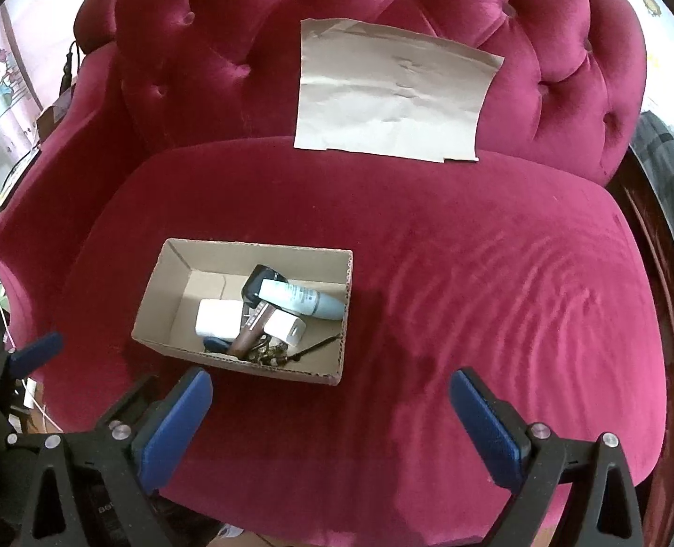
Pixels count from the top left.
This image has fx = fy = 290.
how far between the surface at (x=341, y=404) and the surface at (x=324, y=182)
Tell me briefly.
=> I'd say 11.8 inches.
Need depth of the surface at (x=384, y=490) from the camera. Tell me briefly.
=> Roughly 8.8 inches.
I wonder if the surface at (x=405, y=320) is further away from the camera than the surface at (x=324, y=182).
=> No.
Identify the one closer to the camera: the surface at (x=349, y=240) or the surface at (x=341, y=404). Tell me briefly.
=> The surface at (x=341, y=404), by the look of it.
